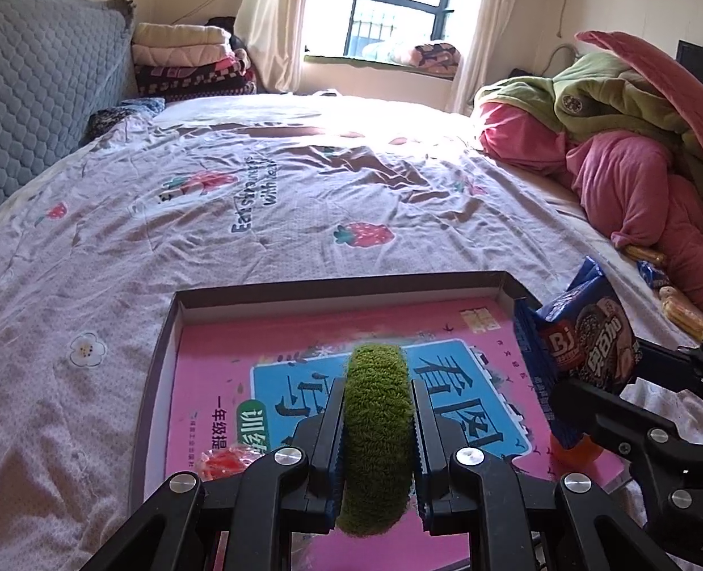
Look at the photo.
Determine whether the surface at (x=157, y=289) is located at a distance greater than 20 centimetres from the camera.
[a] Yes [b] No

[a]

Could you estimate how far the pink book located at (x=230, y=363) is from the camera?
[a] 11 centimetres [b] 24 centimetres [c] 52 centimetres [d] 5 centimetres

[b]

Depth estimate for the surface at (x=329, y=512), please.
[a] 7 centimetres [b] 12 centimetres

[a]

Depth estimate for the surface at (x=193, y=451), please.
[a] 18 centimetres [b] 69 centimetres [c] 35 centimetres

[a]

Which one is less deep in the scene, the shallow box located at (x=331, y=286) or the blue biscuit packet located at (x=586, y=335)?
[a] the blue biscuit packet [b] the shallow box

[a]

